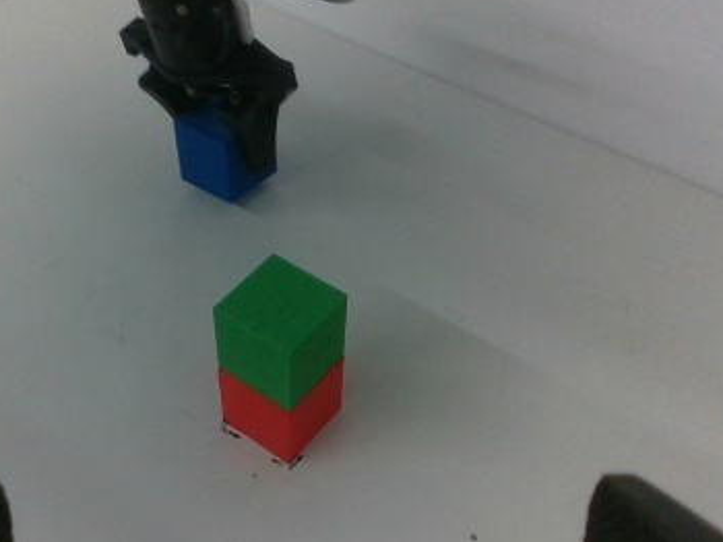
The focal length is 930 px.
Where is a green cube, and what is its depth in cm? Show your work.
Position in the image: (279, 317)
Opposite edges: (245, 384), (313, 277)
Size in the image = √((313 - 245)² + (384 - 277)²) = 127 px
Real size ≈ 6.7 cm
Distance = focal length × real size / size in the image = 930 × 6.7 / 127 = 49.1 cm
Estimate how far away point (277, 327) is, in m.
0.46
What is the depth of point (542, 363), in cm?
56.6
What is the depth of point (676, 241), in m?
0.64
